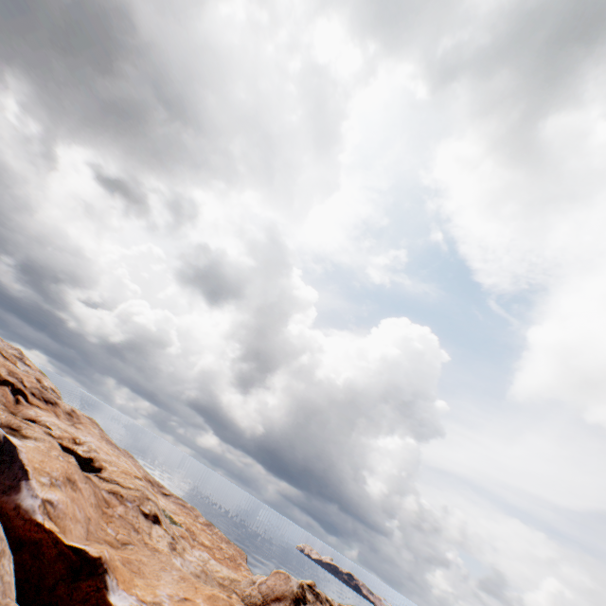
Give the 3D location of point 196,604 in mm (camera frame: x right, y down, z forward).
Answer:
(-7949, 22503, 22609)

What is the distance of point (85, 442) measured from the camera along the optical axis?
36875 mm

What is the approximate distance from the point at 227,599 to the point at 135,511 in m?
11.9

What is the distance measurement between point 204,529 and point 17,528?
128ft

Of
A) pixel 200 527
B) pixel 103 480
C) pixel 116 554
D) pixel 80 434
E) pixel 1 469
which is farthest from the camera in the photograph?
pixel 200 527

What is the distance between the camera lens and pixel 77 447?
116 ft

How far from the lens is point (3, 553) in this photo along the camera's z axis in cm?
1517

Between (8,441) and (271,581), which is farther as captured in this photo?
(271,581)

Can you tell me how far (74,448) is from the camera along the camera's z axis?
110 feet

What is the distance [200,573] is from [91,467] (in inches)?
639

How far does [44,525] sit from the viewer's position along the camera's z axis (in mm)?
18922

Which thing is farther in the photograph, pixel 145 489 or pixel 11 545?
pixel 145 489

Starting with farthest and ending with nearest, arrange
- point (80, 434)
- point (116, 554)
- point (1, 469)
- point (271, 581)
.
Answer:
point (80, 434) → point (271, 581) → point (116, 554) → point (1, 469)

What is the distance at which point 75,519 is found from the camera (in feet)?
73.2

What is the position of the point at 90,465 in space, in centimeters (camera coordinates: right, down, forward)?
(-2366, 1807, 3372)

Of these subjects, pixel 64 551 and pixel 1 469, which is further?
pixel 1 469

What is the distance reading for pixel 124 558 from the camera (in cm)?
2319

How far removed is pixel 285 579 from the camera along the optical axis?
37.3 m

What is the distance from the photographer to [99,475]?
3198 centimetres

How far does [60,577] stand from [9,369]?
33365 mm

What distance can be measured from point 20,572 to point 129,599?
6.86 m

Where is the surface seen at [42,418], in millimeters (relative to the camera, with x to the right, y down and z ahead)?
(-33496, 14894, 38906)

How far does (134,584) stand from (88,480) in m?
10.6
